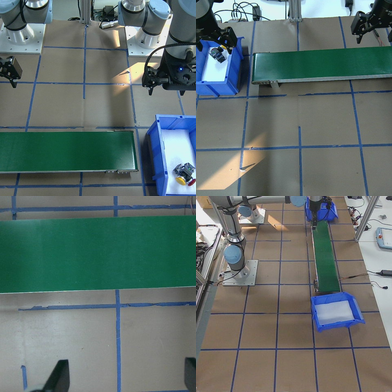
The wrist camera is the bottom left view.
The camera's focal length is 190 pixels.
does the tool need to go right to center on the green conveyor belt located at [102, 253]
no
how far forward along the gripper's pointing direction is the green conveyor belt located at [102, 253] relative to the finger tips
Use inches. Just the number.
10.0
